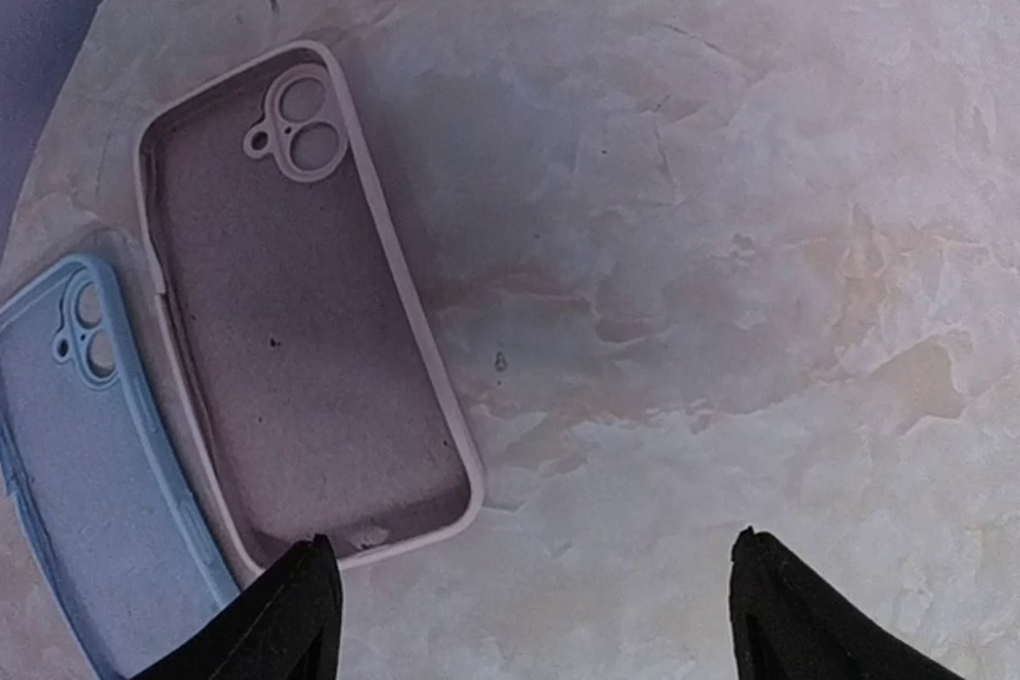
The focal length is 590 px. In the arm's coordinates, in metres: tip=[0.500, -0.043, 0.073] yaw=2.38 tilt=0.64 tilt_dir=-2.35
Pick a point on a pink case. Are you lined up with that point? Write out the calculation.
Pink case: pixel (329, 427)
Where the gripper would land if it went straight down: (528, 504)
Gap right in the picture ~ -0.056 m
Gap up in the picture ~ 0.021 m
Picture right, in the arm's axes = (cos(yaw), sin(yaw)) = (cos(2.38), sin(2.38)) = (-0.724, 0.690)
Picture up, in the arm's axes = (-sin(yaw), cos(yaw)) = (-0.690, -0.724)
Move = gap right * picture right + gap up * picture up = -0.056 * (-0.724, 0.690) + 0.021 * (-0.690, -0.724) = (0.026, -0.054) m
Target = tip + move = (0.500, -0.043) + (0.026, -0.054) = (0.526, -0.097) m
Distance to move = sqrt(0.026**2 + (-0.054)**2) = 0.060 m
Lined up (within 0.02 m)? 0.060 >= 0.02, so no
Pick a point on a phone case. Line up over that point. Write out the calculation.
Phone case: pixel (139, 578)
Where the gripper would land if it went straight down: (528, 504)
Gap right in the picture ~ -0.126 m
Gap up in the picture ~ -0.033 m
Picture right, in the arm's axes = (cos(yaw), sin(yaw)) = (cos(2.38), sin(2.38)) = (-0.724, 0.690)
Picture up, in the arm's axes = (-sin(yaw), cos(yaw)) = (-0.690, -0.724)
Move = gap right * picture right + gap up * picture up = -0.126 * (-0.724, 0.690) + (-0.033) * (-0.690, -0.724) = (0.114, -0.063) m
Target = tip + move = (0.500, -0.043) + (0.114, -0.063) = (0.614, -0.106) m
Distance to move = sqrt(0.114**2 + (-0.063)**2) = 0.130 m
Already lined up (within 0.02 m)? 0.130 >= 0.02, so no
